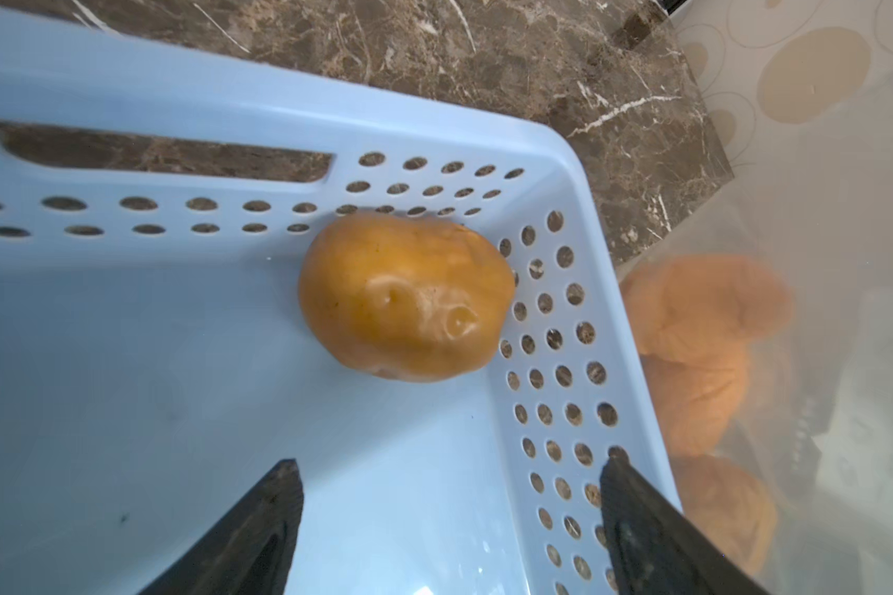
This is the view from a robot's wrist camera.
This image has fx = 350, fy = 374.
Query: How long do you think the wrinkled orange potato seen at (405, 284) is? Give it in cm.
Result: Approx. 7.9 cm
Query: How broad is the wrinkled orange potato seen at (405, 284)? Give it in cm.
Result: Approx. 5.6 cm
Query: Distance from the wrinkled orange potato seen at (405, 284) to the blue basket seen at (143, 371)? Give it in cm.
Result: Approx. 9.1 cm
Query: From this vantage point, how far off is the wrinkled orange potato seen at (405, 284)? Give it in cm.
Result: Approx. 11.9 cm
